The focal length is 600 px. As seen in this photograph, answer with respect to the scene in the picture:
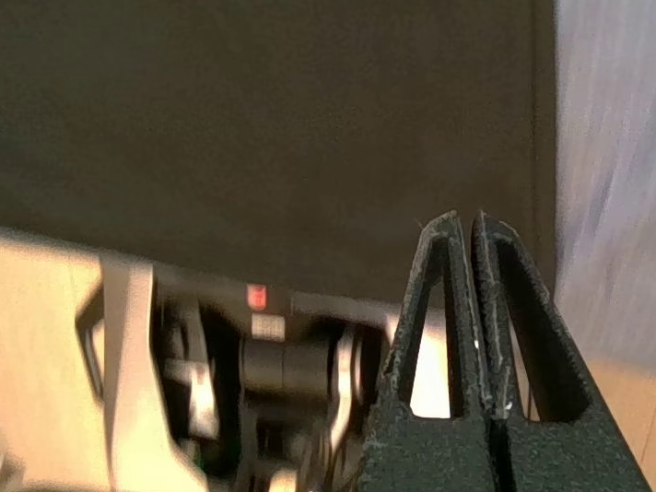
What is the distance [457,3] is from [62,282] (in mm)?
1112

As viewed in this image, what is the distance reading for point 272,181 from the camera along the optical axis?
24.8 cm

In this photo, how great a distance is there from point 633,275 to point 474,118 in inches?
3.37

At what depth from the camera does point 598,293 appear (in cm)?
22.2

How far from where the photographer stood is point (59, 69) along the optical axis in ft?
0.853

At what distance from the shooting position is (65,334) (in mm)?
1211

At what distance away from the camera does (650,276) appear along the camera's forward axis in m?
0.209

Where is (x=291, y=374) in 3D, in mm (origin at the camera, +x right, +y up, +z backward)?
(-42, -158, -752)

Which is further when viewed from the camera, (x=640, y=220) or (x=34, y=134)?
(x=34, y=134)

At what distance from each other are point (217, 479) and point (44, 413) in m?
0.646

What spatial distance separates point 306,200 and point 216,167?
0.132 ft

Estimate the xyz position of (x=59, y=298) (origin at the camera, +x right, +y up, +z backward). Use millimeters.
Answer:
(-486, -95, -1180)

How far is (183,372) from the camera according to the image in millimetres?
802

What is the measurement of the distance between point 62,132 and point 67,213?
4.1 centimetres

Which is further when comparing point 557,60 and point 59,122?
point 59,122

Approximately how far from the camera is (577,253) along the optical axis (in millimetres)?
217

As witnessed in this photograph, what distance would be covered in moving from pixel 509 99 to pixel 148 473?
0.814 metres

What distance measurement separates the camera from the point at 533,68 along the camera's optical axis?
0.622 ft

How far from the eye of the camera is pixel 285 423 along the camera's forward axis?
0.770 metres

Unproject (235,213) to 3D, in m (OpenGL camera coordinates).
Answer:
(-0.038, 0.014, -0.263)

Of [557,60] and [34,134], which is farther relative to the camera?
[34,134]
